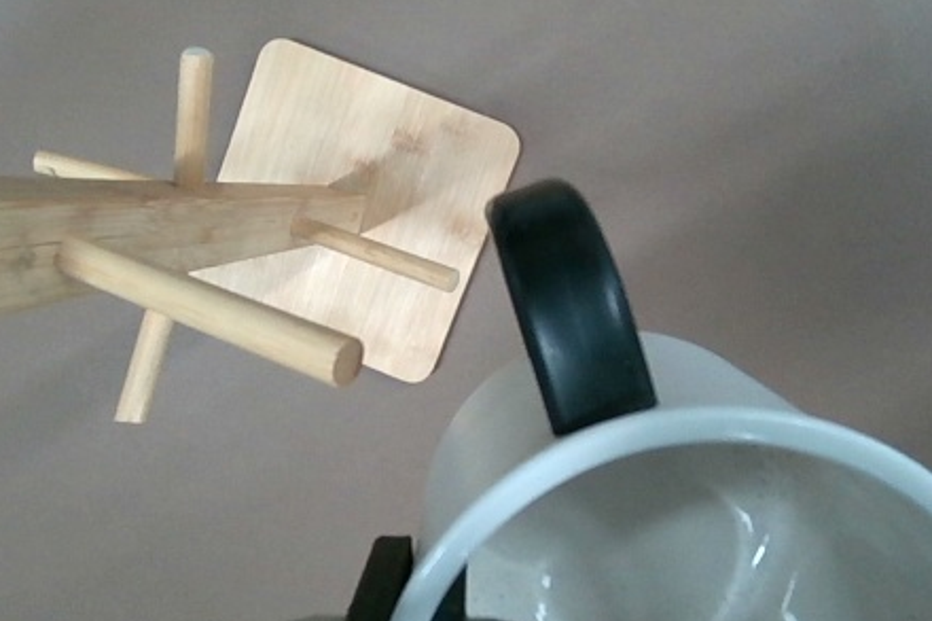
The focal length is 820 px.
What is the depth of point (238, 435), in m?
0.52
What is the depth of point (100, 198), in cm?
20.2
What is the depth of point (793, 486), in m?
0.18
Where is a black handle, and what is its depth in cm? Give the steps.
Location: (570, 304)
Edges: (532, 183), (607, 419)
Apparent size = √((607 - 532)² + (419 - 183)²) = 248 px
Actual size ≈ 3.8 cm
Depth = focal length · actual size / apparent size = 820 · 3.8 / 248 = 12.6 cm
